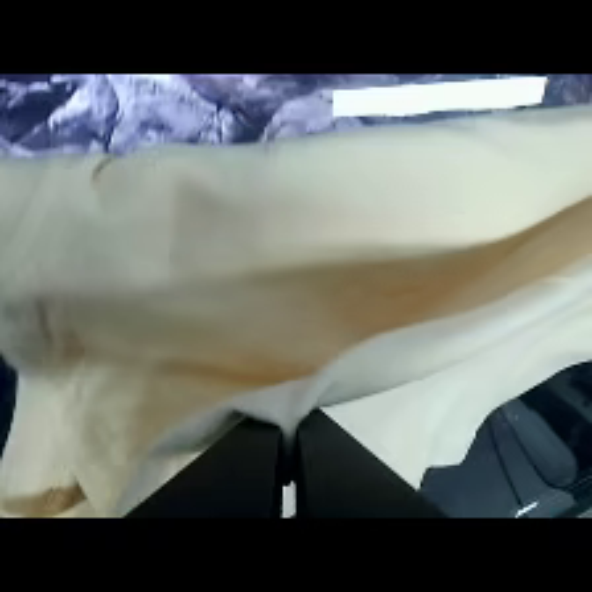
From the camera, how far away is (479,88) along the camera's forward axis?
0.903 feet

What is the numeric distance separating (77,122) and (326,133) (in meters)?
0.096

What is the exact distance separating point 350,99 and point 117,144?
3.70 inches

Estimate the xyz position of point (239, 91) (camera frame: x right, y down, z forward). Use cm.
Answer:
(-1.3, -7.6, 22.3)

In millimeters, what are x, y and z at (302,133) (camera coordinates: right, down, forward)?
(10, -67, 243)

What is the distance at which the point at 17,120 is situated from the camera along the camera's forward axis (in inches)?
7.51

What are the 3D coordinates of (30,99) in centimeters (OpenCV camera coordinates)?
(-7.4, -6.2, 19.0)

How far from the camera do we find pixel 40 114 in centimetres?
19.3

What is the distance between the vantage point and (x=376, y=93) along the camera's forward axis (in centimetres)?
25.2

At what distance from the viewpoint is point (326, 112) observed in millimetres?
245

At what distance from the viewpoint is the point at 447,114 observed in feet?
0.895

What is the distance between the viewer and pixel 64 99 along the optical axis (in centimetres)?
19.5

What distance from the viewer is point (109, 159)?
8.23 inches

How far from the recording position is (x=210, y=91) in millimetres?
218
